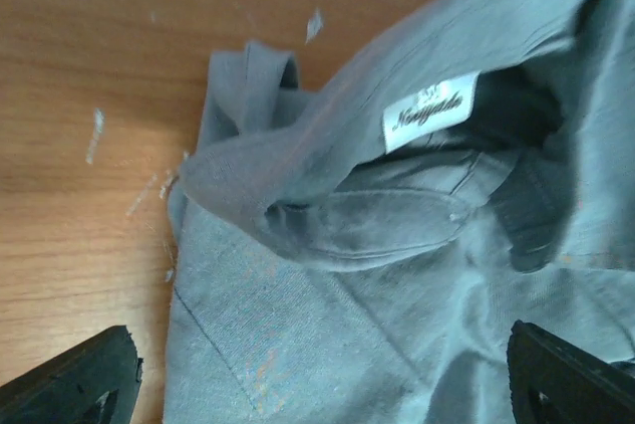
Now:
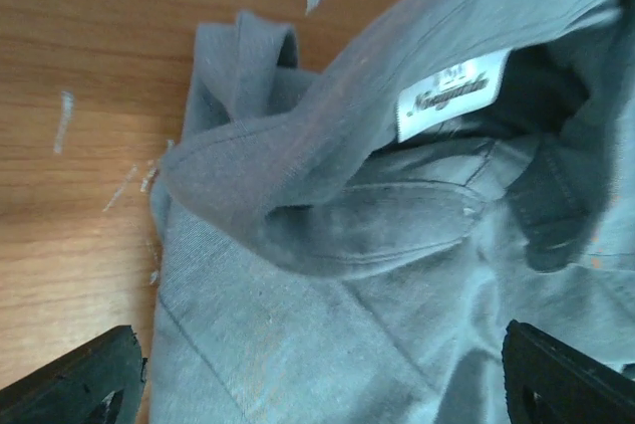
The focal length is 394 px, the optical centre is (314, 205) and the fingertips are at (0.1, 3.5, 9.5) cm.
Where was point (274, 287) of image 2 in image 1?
[277, 283]
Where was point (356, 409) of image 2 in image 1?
[352, 398]
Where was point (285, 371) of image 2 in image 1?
[286, 360]
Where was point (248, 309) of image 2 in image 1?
[253, 302]
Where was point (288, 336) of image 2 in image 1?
[289, 327]
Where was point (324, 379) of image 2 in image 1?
[322, 369]
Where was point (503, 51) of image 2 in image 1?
[473, 74]
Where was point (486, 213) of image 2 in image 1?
[472, 219]
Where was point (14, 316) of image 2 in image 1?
[46, 307]
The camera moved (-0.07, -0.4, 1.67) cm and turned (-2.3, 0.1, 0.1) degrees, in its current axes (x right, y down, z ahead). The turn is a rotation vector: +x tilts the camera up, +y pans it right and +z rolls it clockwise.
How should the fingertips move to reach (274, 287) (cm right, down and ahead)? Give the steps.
Same point in image 1: (277, 283)
Lens distortion: small
With the camera's turn undone = (277, 283) rotated by (2.3, -0.1, -0.1) degrees = (277, 267)
Parallax in y = 267 - 287 = -20 px
Pixels from centre = 267 - 205 = 62 px
Depth = (focal length × move down - pixels from centre × move ahead) / parallax = (394 × (-0.4) - 62 × 1.67) / (-20) = (-157.6 - 103.54) / (-20) = -261.14 / (-20) = 13.1 cm
Right of the camera = (x - centre x) × depth / focal length = (274 - 314) × 13.1 / 394 = -1.3 cm
Down from the camera = (y - centre y) × depth / focal length = (287 - 205) × 13.1 / 394 = 2.7 cm
From the fingertips = (right, down, depth) - fingertips = (-1.3, 2.7, 13.1) - (0.1, 3.5, 9.5) = (-1.4, -0.8, 3.6) cm
Would the fingertips close on that exact spot? no
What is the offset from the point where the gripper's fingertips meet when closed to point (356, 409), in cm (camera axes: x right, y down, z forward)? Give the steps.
Same point in image 1: (352, 398)
Lens distortion: small
With the camera's turn undone = (352, 398) rotated by (2.3, -0.1, -0.1) degrees = (351, 379)
Parallax in y = 379 - 409 = -30 px
Pixels from centre = 379 - 205 = 174 px
Depth = (focal length × move down - pixels from centre × move ahead) / parallax = (394 × (-0.4) - 174 × 1.67) / (-30) = (-157.6 - 290.58) / (-30) = -448.18 / (-30) = 14.9 cm
Right of the camera = (x - centre x) × depth / focal length = (356 - 314) × 14.9 / 394 = 1.6 cm
Down from the camera = (y - centre y) × depth / focal length = (409 - 205) × 14.9 / 394 = 7.7 cm
From the fingertips = (right, down, depth) - fingertips = (1.6, 7.7, 14.9) - (0.1, 3.5, 9.5) = (1.5, 4.2, 5.4) cm
Would the fingertips close on that exact spot? no
